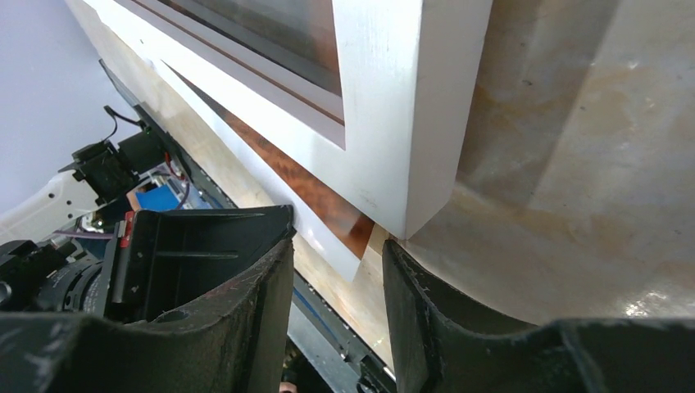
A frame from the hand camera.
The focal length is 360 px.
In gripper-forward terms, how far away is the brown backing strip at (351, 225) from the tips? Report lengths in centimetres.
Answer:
0.6
